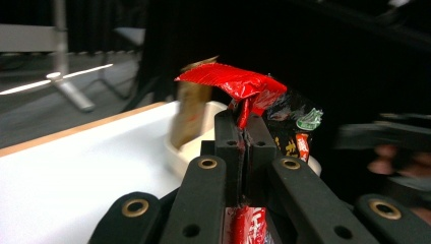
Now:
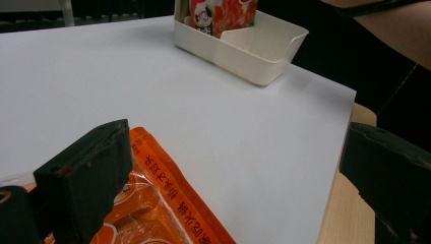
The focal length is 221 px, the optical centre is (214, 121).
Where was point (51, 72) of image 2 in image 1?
out of view
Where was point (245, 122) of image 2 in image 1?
out of view
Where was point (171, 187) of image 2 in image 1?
out of view
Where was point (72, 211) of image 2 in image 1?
on the gripper
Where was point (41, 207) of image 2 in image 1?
on the gripper
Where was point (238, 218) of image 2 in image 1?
out of view
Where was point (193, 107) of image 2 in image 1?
out of view
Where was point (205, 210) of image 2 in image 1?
out of view
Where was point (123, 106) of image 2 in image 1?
out of view
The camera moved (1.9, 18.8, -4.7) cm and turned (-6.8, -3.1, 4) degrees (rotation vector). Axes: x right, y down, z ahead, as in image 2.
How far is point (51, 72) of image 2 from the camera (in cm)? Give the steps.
Same point in image 1: out of view, so can't triangulate
Depth by eye ≈ 28.3 cm
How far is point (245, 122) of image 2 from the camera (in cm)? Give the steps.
Same point in image 1: out of view, so can't triangulate
Depth by eye ≈ 29.5 cm
